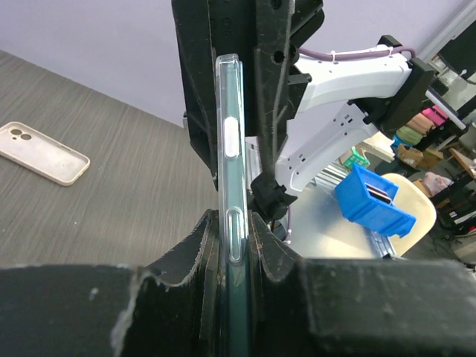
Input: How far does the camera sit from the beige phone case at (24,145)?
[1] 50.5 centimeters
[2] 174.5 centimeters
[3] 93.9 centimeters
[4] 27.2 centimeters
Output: 1
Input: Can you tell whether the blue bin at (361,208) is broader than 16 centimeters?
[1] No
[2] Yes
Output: 2
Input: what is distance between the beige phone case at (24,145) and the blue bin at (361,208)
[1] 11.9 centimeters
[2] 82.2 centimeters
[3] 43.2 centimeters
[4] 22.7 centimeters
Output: 2
